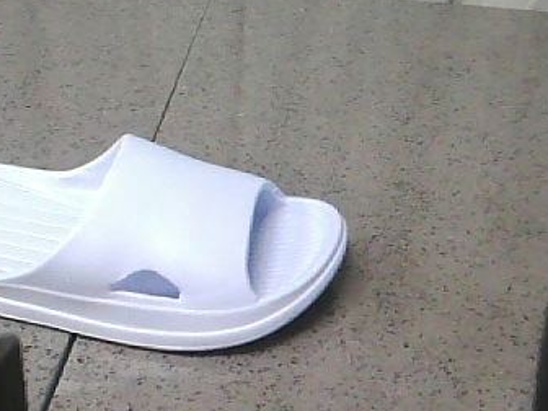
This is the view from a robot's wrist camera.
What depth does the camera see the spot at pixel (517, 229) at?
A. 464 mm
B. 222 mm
A.
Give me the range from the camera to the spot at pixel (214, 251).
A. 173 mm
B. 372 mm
B.
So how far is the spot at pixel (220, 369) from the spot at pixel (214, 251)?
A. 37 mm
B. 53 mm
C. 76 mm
B.
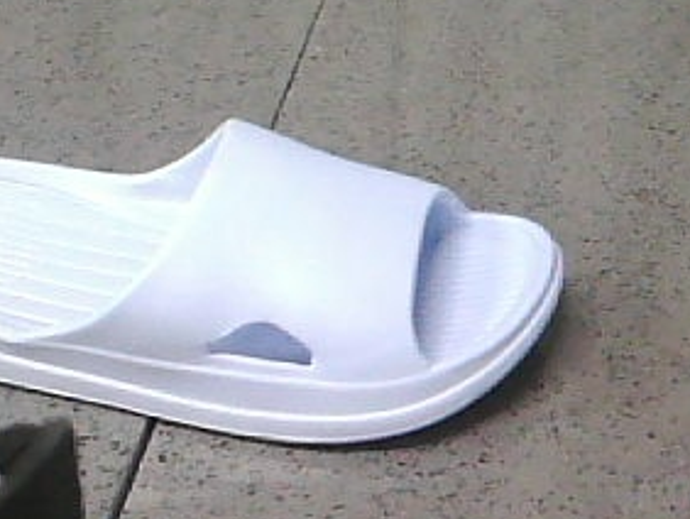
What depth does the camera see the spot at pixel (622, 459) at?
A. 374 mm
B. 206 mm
A.
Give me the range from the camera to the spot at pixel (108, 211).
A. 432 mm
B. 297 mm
A.
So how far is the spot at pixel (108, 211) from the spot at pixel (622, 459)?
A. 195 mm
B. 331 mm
A.
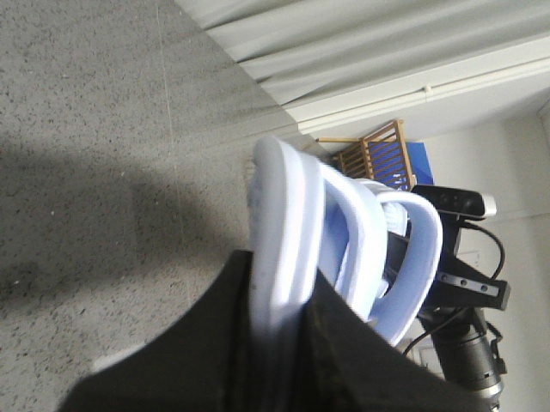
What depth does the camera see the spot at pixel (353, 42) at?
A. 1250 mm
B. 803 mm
B.
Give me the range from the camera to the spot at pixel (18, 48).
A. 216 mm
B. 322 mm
B.
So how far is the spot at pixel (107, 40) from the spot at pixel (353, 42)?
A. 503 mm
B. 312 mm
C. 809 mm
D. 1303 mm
A.
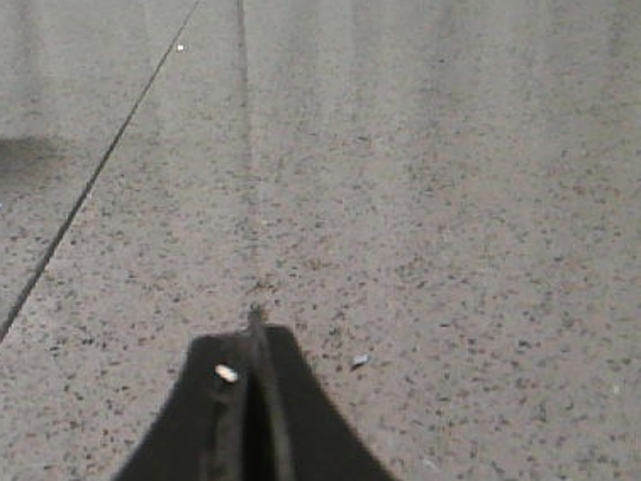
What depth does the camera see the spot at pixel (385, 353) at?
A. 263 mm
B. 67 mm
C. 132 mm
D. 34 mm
A.
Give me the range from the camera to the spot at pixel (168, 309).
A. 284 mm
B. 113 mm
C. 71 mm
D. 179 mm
A.
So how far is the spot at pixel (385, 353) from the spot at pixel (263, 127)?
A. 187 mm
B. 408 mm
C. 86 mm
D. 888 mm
A.
